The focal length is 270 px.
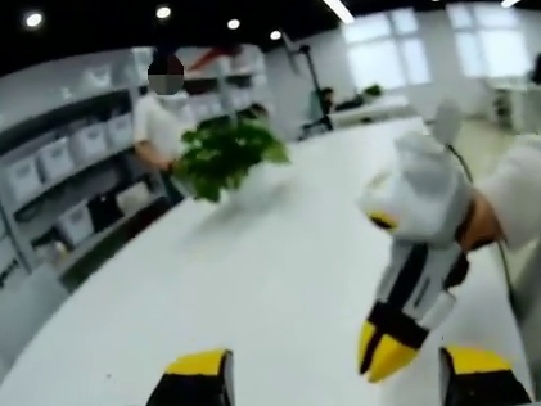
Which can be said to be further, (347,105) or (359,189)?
(347,105)

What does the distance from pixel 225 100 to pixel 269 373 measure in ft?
11.524

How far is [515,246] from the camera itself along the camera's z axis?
16.6 cm

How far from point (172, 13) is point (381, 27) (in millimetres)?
3540

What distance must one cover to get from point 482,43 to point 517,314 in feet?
17.661

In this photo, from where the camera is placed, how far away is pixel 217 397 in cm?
7.3

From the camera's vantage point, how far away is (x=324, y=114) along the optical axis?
6.607 ft

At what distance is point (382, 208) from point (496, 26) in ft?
18.565

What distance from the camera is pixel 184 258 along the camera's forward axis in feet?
2.243

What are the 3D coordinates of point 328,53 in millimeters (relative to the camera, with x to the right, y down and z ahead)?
(962, -2904, 4625)

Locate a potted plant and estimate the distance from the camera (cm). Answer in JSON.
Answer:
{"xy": [224, 154], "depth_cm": 75.3}

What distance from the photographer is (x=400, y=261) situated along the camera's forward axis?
0.702 ft

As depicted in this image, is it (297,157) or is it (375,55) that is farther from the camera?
(375,55)

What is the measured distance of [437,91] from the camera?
12.913 ft

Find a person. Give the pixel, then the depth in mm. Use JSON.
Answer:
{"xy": [167, 116], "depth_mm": 1463}

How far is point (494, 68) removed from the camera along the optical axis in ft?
10.539

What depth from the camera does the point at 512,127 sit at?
280.1 centimetres

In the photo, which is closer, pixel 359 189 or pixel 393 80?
pixel 359 189

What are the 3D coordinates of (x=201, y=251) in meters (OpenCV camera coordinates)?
(-0.183, 0.120, 0.689)
